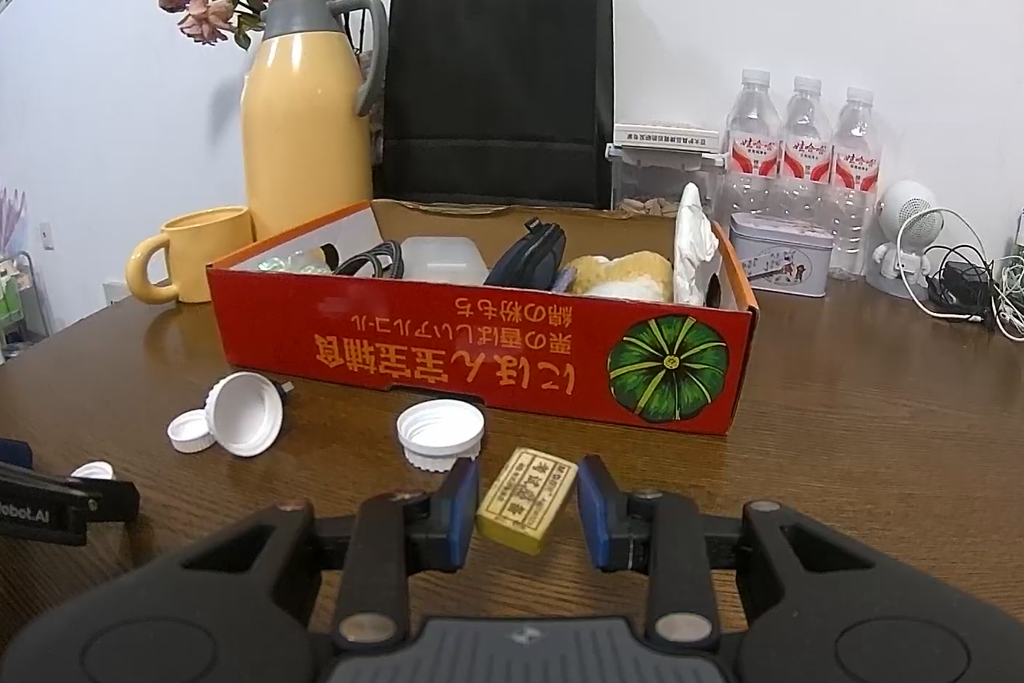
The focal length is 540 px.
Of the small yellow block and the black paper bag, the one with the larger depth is the black paper bag.
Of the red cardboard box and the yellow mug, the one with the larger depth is the yellow mug.
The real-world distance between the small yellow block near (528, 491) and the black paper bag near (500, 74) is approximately 50.4 cm.
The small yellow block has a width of 1.8 cm.
